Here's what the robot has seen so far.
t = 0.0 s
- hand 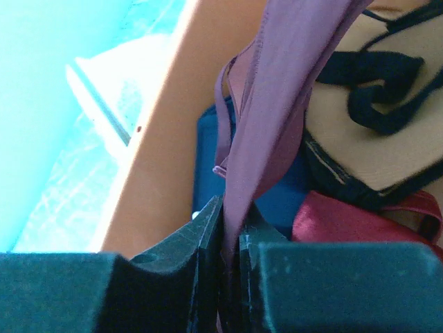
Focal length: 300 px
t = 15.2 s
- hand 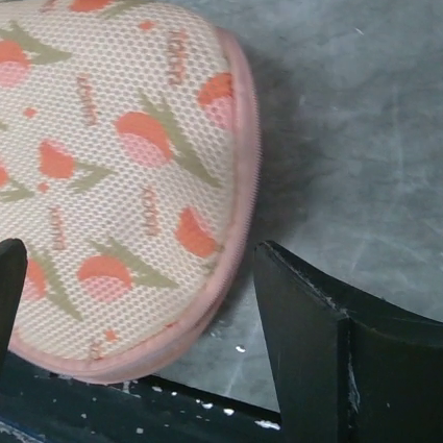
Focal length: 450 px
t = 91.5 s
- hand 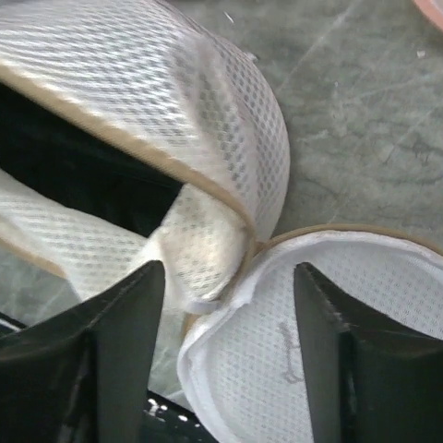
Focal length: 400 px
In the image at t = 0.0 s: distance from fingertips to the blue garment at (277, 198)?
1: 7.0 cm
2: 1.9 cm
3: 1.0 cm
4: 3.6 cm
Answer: 1: 7.0 cm
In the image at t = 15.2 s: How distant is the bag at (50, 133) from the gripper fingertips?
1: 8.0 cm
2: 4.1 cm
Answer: 1: 8.0 cm
